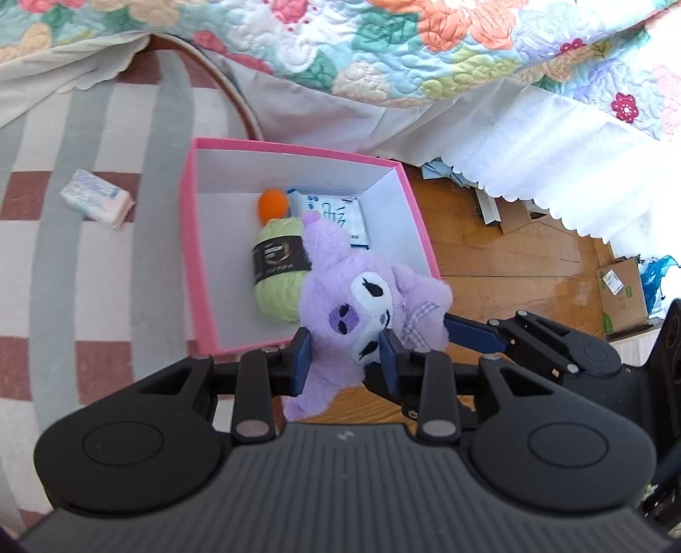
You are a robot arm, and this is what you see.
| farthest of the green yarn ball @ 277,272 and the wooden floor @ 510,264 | wooden floor |
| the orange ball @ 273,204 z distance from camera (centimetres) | 38.5 |
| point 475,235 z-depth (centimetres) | 68.8 |
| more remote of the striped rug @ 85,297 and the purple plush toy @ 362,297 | striped rug |
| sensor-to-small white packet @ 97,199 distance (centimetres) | 27.3 |
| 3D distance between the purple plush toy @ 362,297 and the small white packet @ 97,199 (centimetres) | 32.2 |
